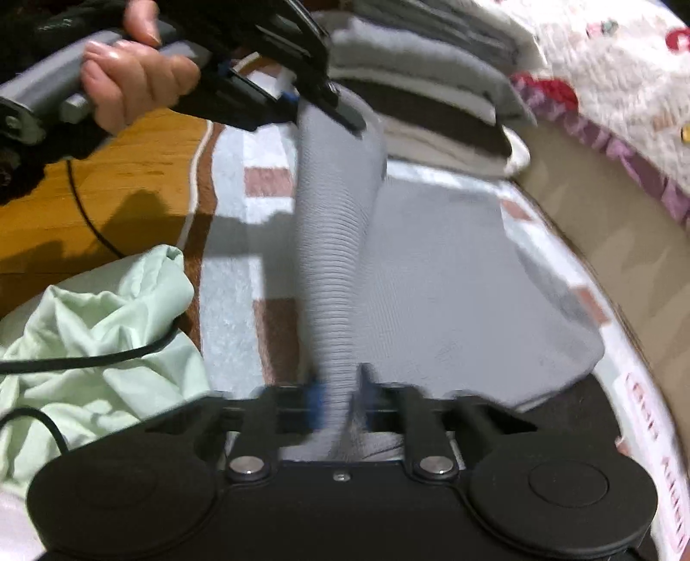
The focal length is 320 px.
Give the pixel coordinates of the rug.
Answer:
[229, 302]

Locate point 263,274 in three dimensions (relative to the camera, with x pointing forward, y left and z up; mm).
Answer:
(257, 63, 19)

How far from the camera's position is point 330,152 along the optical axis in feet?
0.561

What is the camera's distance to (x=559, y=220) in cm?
48.5

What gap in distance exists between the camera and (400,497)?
0.049 meters

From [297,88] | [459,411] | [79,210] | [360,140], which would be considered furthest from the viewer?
[79,210]

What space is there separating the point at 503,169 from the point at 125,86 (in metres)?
0.599

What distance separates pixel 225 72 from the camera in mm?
150

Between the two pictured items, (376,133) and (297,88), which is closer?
(297,88)

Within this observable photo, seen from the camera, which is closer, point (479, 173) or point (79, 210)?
point (79, 210)

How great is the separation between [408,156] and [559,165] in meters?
0.309

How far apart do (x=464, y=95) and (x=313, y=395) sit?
475 millimetres

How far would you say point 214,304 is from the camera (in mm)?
227

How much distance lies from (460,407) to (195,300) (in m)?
0.206

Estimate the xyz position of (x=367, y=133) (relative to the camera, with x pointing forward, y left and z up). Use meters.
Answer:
(0.204, -0.018, 0.115)

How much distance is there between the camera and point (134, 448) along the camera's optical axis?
52 mm

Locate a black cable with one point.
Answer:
(86, 358)

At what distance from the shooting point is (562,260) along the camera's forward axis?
0.405 meters

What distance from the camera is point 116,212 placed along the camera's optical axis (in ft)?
0.892
